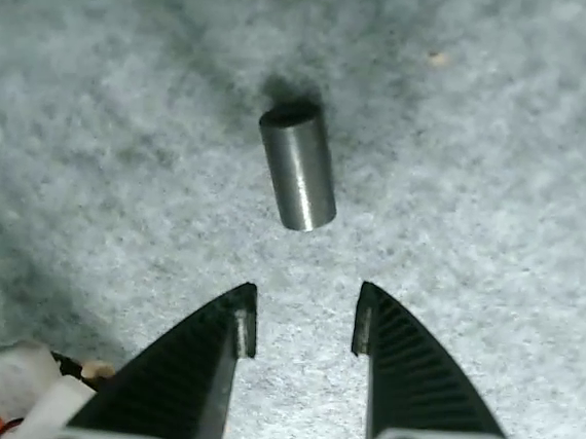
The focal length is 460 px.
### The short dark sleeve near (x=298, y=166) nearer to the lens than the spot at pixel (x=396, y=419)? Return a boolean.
false

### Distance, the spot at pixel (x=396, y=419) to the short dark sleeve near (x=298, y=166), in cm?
7.1 cm

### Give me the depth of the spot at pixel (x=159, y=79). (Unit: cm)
14.0 cm

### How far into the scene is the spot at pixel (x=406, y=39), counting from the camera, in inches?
4.8 in

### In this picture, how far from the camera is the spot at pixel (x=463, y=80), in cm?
12.4 cm

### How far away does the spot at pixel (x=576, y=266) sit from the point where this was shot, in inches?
5.8 in

